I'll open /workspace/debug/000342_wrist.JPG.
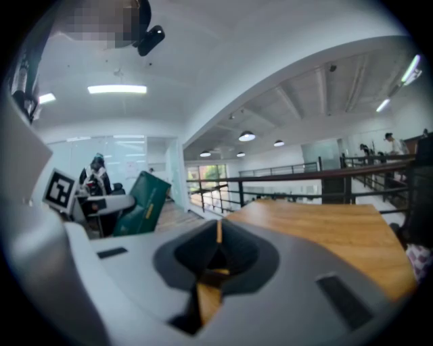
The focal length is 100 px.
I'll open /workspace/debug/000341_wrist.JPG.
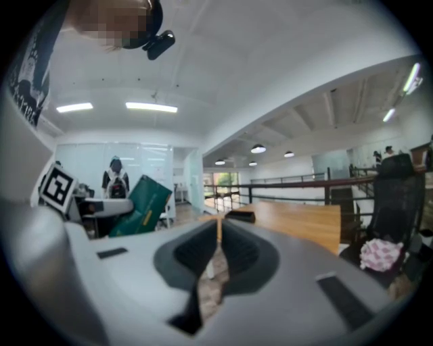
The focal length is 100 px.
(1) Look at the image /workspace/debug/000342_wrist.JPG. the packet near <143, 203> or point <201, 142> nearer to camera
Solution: The packet near <143, 203>
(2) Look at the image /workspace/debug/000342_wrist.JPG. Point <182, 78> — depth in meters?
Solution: Roughly 2.11 m
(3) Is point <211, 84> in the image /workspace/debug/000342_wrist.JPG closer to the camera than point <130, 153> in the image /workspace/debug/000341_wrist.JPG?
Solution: Yep
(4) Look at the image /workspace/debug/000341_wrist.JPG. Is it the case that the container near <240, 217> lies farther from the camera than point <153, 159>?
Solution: Nope
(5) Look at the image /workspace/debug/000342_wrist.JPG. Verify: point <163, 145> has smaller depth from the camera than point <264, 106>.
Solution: Nope
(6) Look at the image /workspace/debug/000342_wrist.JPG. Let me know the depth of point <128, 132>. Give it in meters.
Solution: Roughly 2.20 m
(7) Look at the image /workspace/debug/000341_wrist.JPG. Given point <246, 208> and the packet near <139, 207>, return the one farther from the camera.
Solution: Point <246, 208>
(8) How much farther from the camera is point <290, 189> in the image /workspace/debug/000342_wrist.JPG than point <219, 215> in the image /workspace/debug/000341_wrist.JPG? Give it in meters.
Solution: 4.53 m
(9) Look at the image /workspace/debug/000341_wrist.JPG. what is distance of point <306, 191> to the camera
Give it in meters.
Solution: Roughly 5.09 m
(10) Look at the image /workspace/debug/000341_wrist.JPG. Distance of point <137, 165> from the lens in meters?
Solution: Roughly 2.67 m
